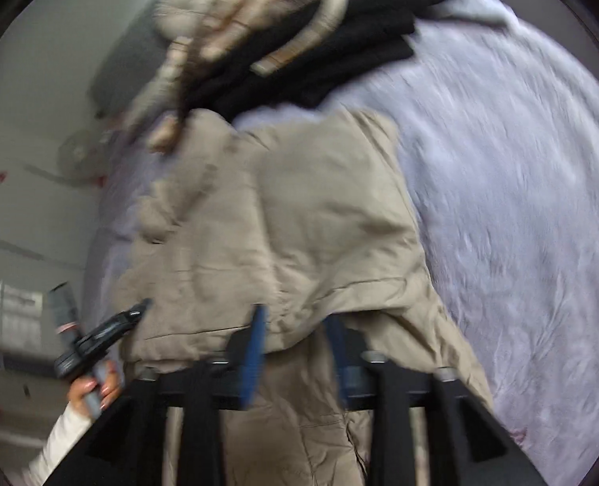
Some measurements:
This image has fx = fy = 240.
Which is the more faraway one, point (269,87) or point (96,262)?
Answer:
point (96,262)
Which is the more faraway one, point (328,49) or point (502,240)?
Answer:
point (328,49)
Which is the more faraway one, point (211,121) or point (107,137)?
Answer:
point (107,137)
